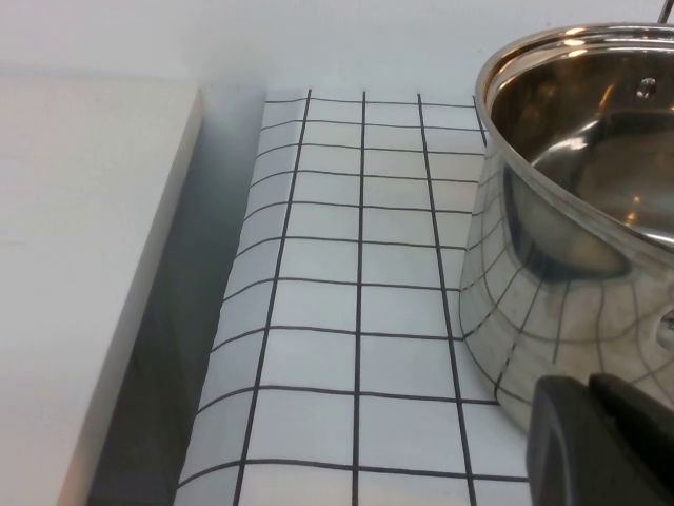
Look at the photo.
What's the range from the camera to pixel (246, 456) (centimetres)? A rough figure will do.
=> 29 centimetres, roughly.
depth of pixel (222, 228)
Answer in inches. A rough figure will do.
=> Depth: 28 inches.
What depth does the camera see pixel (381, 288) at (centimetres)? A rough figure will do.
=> 38 centimetres or so.
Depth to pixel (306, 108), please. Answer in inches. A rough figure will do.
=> About 22 inches from the camera.
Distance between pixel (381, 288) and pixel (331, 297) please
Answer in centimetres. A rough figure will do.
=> Best guess: 3 centimetres.
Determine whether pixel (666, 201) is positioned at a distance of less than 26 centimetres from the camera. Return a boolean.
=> False
